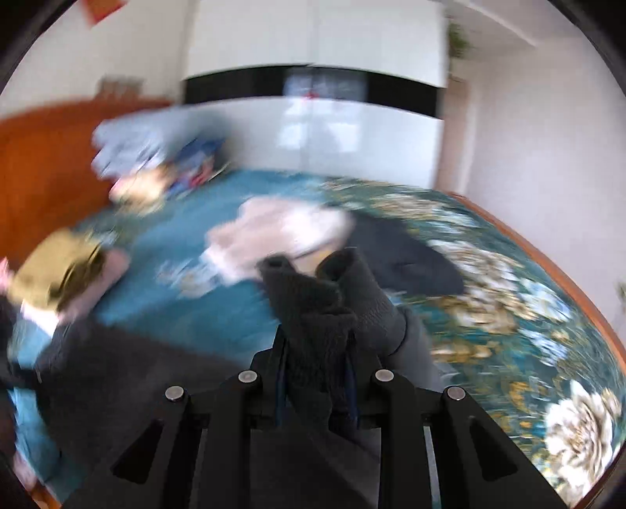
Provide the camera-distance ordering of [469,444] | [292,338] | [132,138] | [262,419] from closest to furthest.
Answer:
1. [469,444]
2. [262,419]
3. [292,338]
4. [132,138]

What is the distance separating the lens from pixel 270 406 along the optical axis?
68mm

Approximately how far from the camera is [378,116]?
1506 millimetres

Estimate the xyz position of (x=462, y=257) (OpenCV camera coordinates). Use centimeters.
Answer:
(43.5, -3.6, 60.0)

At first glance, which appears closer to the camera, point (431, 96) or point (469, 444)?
point (469, 444)

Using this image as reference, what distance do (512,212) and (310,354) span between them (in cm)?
281.3

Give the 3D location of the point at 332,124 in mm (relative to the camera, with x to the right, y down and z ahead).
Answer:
(152, -1089, 1567)

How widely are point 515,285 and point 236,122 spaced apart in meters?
1.981

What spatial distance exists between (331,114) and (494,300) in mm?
1669

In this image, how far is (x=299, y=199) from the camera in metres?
0.958

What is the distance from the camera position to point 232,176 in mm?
1347

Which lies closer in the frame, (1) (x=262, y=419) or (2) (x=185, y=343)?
(1) (x=262, y=419)

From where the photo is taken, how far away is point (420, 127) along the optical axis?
59.18 inches

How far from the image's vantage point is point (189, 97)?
1427 millimetres

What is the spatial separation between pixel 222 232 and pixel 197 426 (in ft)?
1.888

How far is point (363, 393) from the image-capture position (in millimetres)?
73

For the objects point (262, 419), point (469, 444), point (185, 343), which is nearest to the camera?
point (469, 444)

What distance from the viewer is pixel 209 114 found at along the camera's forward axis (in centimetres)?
102.7

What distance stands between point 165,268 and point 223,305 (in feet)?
0.733

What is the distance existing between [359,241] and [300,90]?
1592 mm

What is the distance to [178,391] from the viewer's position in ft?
0.216

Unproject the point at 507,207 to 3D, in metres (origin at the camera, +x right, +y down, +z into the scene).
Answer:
(2.128, -0.677, 1.917)

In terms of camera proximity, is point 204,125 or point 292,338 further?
point 204,125
